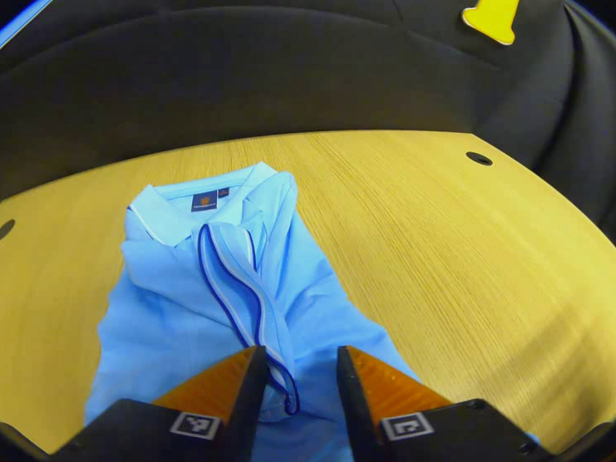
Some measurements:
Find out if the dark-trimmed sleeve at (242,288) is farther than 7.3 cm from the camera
Yes.
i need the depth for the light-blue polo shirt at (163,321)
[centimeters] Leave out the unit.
15.5
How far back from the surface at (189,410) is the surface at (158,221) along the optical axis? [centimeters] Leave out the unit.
17.5
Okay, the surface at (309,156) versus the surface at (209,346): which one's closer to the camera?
surface at (209,346)
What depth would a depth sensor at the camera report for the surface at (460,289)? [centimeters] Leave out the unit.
19.0
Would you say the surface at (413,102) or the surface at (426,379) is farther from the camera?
surface at (413,102)
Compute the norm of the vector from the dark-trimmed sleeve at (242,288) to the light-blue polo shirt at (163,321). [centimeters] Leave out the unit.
6.5
